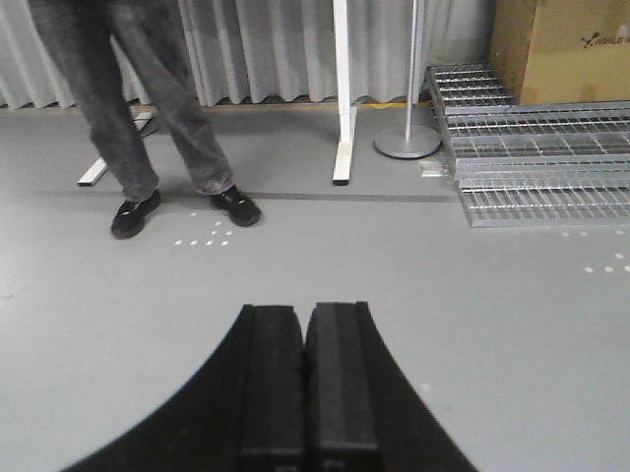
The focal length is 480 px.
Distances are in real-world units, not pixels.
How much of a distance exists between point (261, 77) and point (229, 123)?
27.5 cm

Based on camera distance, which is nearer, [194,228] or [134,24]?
[134,24]

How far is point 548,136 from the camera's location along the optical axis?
1640 millimetres

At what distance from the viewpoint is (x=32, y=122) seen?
98.46 inches

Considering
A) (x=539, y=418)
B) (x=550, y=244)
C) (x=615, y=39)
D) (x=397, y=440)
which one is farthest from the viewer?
(x=615, y=39)

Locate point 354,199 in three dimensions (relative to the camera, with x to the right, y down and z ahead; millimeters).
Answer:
(180, -54, 1706)

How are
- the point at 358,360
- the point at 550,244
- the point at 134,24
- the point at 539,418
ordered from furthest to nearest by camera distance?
1. the point at 550,244
2. the point at 134,24
3. the point at 539,418
4. the point at 358,360

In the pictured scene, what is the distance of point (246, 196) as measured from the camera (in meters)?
1.67

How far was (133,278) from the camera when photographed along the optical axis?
4.781 ft

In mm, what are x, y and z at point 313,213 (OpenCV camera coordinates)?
(33, -2, 1654)

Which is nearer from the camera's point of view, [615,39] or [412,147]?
[615,39]

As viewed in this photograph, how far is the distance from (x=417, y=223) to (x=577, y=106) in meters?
0.72

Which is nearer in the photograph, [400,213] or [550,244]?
[550,244]

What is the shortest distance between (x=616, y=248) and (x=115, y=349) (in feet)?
4.58

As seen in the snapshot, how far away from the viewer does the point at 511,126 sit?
172.0 centimetres

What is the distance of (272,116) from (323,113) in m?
0.24

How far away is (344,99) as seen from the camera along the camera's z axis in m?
1.88

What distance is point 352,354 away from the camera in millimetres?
110

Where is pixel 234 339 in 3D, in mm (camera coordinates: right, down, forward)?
(-16, 29, 114)

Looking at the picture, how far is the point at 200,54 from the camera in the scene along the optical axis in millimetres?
2257

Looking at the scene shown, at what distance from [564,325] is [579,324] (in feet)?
0.12

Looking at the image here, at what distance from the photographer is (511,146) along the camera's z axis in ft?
5.45

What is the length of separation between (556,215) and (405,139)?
672 mm
